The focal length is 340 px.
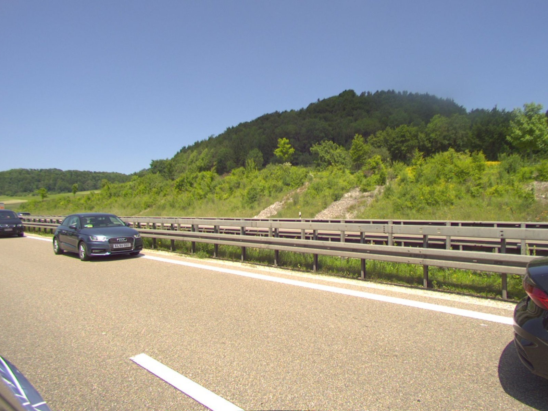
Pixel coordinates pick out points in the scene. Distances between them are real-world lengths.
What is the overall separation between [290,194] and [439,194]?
20958 millimetres

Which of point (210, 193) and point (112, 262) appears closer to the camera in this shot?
point (112, 262)

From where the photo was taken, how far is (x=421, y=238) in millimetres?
8072

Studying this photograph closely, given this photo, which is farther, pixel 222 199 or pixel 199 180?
pixel 199 180

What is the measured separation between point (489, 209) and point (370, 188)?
12577mm

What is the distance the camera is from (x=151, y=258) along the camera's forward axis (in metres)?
10.8

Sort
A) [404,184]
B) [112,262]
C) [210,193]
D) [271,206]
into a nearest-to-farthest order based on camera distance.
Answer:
[112,262]
[404,184]
[271,206]
[210,193]

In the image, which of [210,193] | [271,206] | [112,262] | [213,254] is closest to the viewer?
[112,262]

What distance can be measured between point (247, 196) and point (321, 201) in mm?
12163

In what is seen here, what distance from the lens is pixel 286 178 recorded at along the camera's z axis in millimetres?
48825

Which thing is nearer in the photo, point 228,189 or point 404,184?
point 404,184

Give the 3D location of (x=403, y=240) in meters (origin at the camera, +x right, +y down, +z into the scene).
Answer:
(3.04, 0.80, 7.97)

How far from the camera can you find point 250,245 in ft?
30.7

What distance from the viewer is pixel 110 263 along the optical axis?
9723 mm

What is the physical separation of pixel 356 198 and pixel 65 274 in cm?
3261

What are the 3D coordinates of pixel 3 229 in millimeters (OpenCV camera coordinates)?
(-15477, 1365, 19986)

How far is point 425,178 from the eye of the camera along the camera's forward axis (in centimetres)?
3285

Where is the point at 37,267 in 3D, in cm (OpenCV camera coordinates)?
(-637, 162, 936)

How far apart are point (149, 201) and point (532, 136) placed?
5977cm

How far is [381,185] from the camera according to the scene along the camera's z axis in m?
38.9

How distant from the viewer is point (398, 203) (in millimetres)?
30463

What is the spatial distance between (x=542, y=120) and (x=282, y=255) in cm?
3339

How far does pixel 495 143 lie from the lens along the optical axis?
69016 mm
